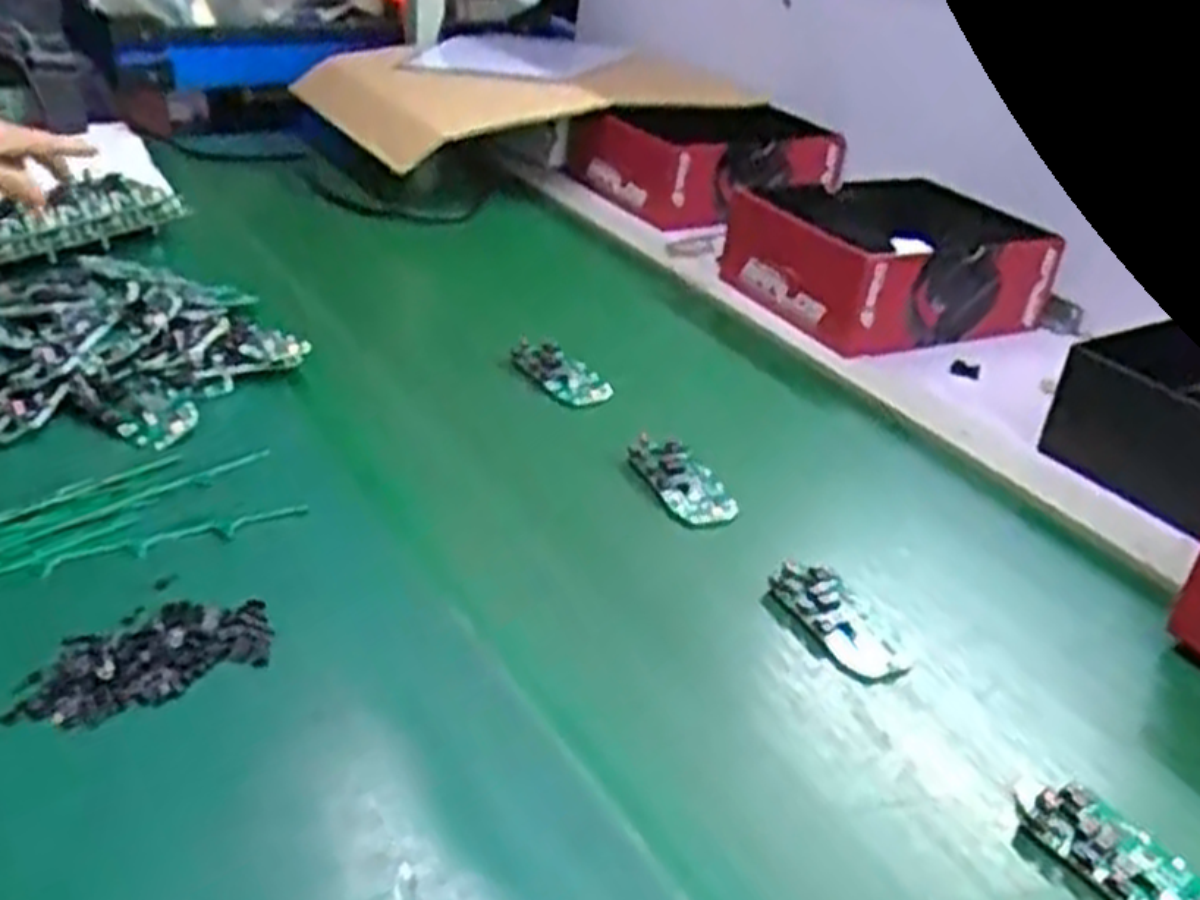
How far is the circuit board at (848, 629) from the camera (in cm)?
64.9
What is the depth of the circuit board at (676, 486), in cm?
76.9
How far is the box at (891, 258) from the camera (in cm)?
106.8
